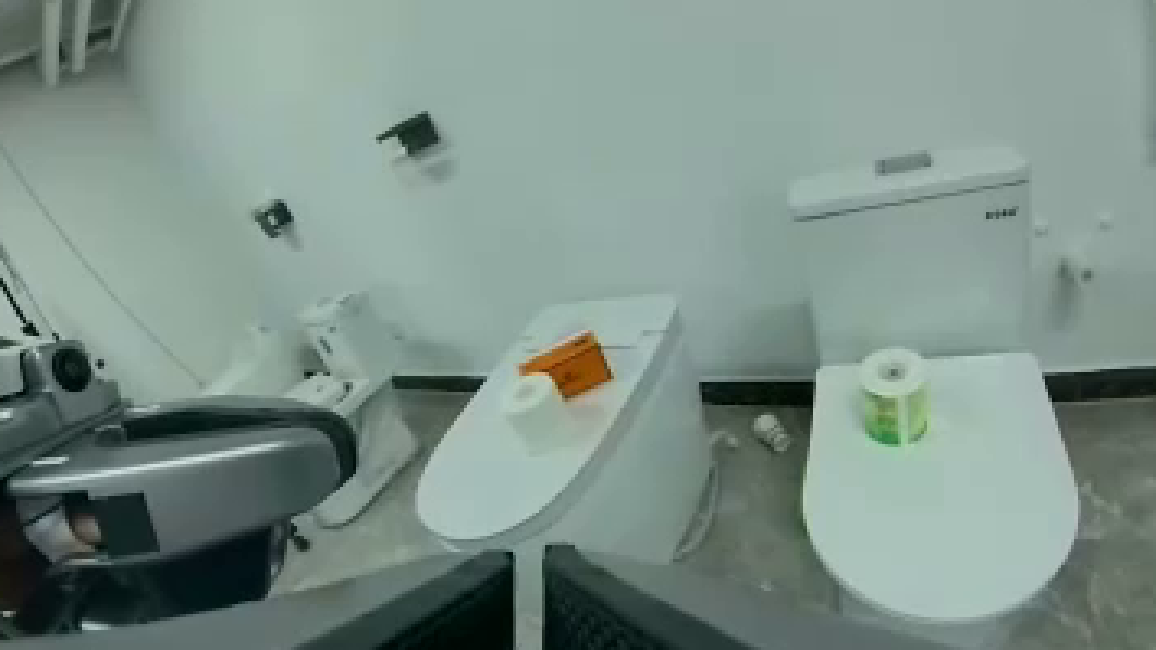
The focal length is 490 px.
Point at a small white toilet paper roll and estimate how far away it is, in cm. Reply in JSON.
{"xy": [537, 409], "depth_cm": 81.9}
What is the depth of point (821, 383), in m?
0.756
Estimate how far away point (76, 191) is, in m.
2.278
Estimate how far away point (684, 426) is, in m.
1.073
